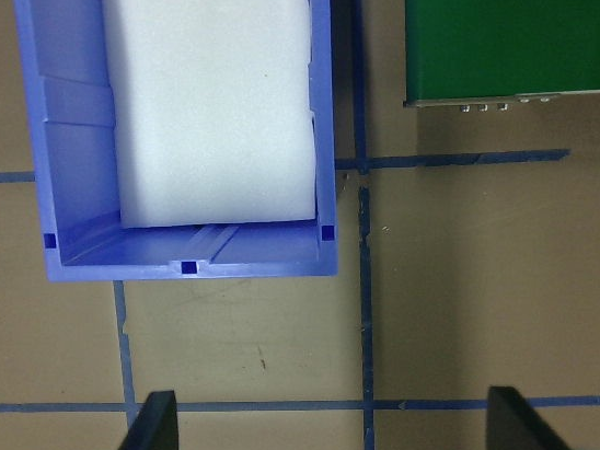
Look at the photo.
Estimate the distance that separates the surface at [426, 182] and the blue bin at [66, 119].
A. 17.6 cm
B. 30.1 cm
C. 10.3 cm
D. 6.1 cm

B.

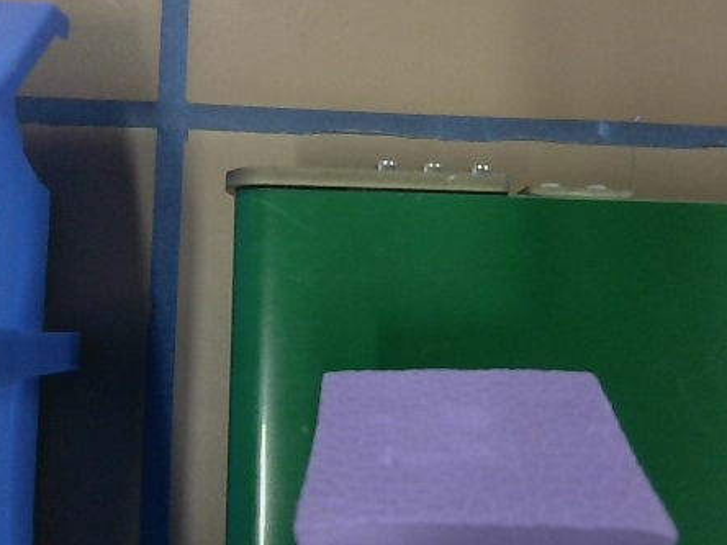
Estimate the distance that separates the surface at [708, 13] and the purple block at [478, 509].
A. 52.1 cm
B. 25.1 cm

B.

